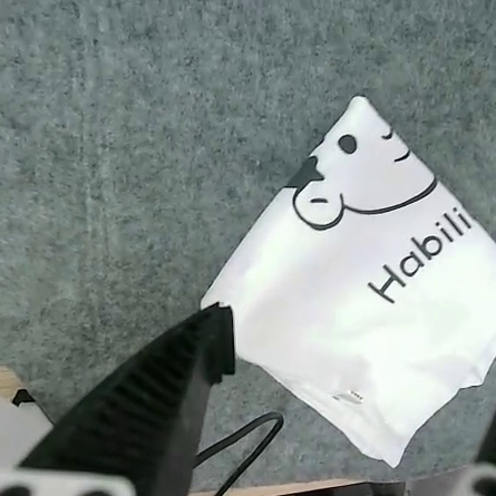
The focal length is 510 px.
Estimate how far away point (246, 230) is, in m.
0.28
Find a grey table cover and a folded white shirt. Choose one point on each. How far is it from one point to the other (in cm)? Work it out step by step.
Grey table cover: at (84, 125), depth: about 24.9 cm
Folded white shirt: at (408, 324), depth: about 29.3 cm
Difference across the image: about 20.1 cm
Depth difference = 29.3 - 24.9 = 4.4 cm
Total distance = sqrt(difference across the image^2 + depth difference^2) = sqrt(20.1^2 + 4.4^2) = 20.6 cm
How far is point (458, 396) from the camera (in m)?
0.34
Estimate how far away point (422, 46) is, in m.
0.28
